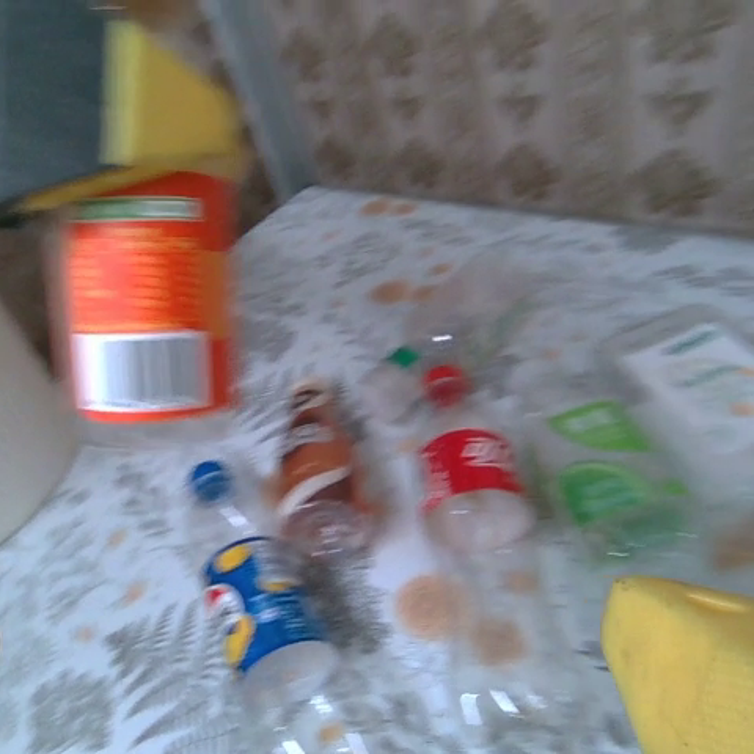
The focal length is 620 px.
Which of the brown label bottle at pixel x=314, y=453 or the white label bottle at pixel x=707, y=365 would come nearer the other if slid rightward in the camera's view?
(1) the brown label bottle
(2) the white label bottle
(1) the brown label bottle
Wedging a spacer between the green label bottle at pixel x=592, y=472 and the white label bottle at pixel x=707, y=365, should it be placed just right or left of the white label bottle at pixel x=707, y=365 in the image?
(1) right
(2) left
(2) left
If the blue-and-yellow label bottle at pixel x=263, y=616 and the green label bottle at pixel x=592, y=472 got mixed up and traded places, where would the green label bottle at pixel x=592, y=472 sit relative to the blue-and-yellow label bottle at pixel x=263, y=616 afterward, left or right?
(1) right
(2) left
(2) left
Would you be wrong to say the blue-and-yellow label bottle at pixel x=263, y=616 is in neither the centre nor the right of the picture?
(1) yes
(2) no
(2) no
Picture a shutter sliding up over the image from the bottom. Which gets covered first: the white label bottle at pixel x=707, y=365 or the blue-and-yellow label bottle at pixel x=263, y=616?
(1) the white label bottle
(2) the blue-and-yellow label bottle
(2) the blue-and-yellow label bottle
Going to the brown label bottle at pixel x=314, y=453 after the red label bottle at pixel x=470, y=472, would the gripper head right or left?
(1) right
(2) left
(2) left
